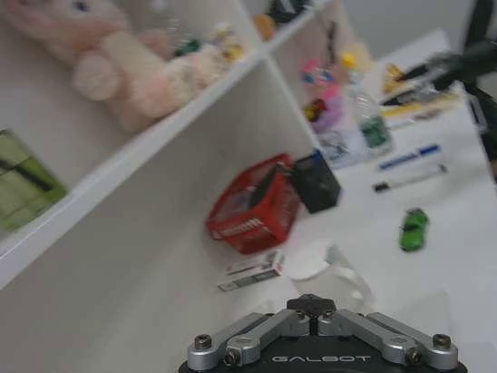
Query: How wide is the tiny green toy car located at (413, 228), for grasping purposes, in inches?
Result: 1.4 in.
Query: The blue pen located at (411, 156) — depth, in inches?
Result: 30.5 in.
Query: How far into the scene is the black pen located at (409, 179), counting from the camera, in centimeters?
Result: 71.2 cm.
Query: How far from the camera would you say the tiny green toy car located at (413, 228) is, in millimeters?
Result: 570 mm.
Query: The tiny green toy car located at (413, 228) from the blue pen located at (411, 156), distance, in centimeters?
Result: 26.5 cm.
